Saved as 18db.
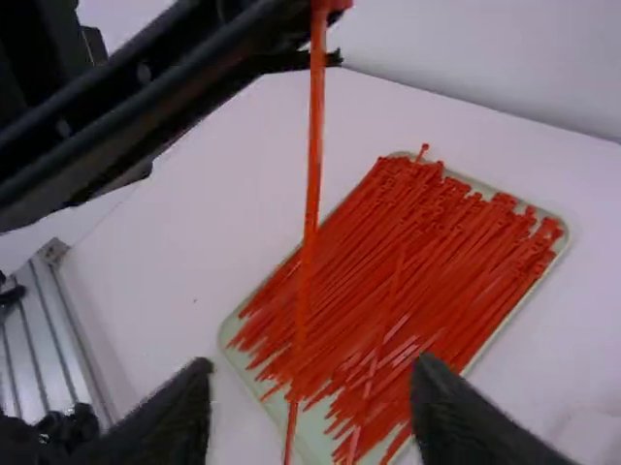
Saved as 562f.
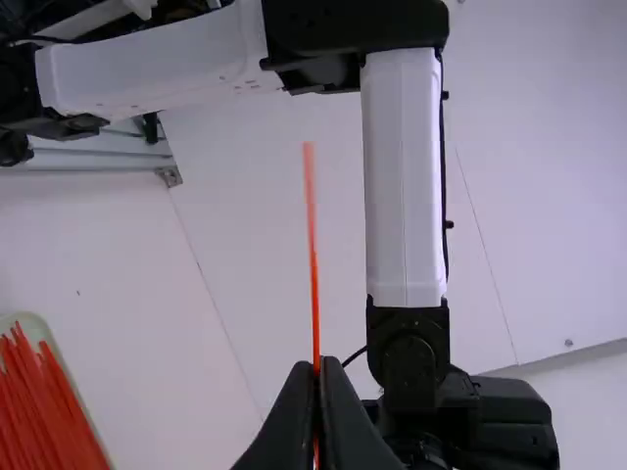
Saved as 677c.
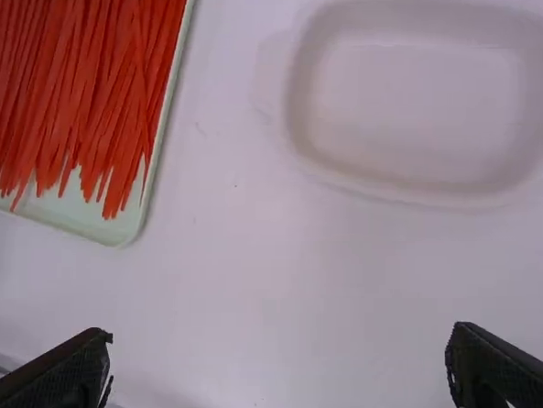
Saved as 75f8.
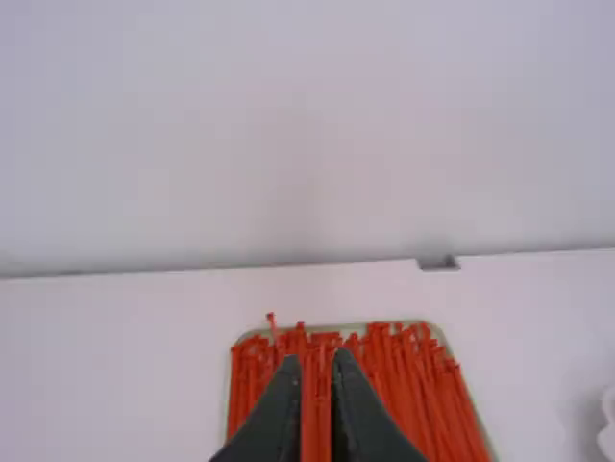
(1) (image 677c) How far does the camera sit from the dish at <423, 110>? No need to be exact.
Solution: 284mm.
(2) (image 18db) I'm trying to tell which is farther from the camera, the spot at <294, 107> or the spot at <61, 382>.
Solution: The spot at <294, 107>.
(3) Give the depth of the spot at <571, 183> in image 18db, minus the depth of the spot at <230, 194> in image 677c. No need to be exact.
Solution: 118mm.
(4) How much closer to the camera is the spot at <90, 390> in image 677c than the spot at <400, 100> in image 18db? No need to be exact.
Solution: 543mm.
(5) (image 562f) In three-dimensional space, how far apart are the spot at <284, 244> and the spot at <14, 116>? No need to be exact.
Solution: 565mm.
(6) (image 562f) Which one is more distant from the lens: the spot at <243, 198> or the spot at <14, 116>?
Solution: The spot at <243, 198>.
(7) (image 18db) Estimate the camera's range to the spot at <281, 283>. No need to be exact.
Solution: 506mm.
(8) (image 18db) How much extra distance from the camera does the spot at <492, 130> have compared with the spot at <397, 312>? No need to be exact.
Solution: 103mm.
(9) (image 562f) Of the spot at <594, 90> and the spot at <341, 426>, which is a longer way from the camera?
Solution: The spot at <594, 90>.
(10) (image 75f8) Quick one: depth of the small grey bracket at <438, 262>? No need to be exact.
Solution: 628mm.
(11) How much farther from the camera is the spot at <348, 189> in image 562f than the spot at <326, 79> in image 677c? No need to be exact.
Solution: 497mm.
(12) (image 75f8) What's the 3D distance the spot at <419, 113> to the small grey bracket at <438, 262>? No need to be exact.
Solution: 259mm.
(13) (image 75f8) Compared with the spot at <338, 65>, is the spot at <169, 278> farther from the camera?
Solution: Yes.
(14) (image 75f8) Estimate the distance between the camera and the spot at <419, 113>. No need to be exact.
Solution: 485mm.
